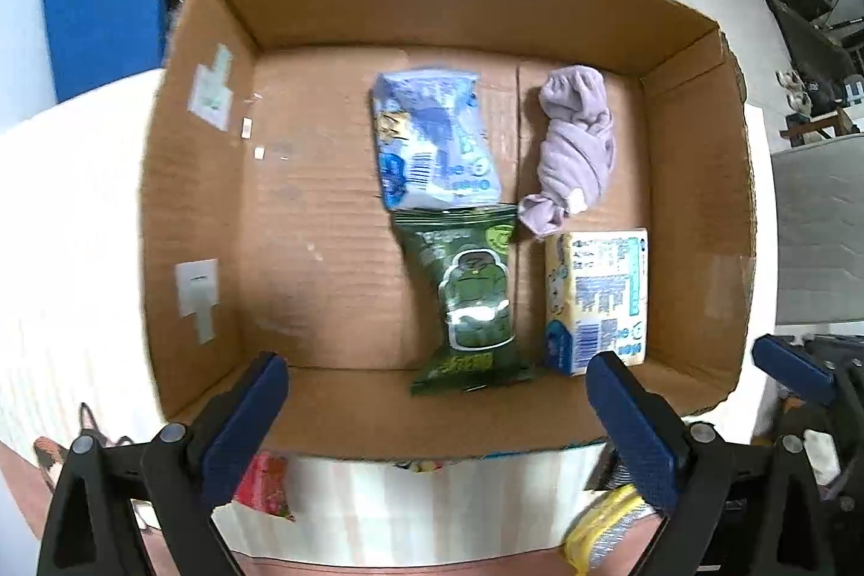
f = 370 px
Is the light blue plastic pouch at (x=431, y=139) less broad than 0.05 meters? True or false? False.
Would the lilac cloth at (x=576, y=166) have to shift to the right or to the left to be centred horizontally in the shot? Left.
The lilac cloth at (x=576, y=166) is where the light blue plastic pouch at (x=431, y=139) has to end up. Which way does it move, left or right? Right.
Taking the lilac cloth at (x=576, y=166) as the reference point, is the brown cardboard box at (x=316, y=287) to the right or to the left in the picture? Left.
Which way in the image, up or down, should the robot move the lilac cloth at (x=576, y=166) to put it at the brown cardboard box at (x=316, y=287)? Down.
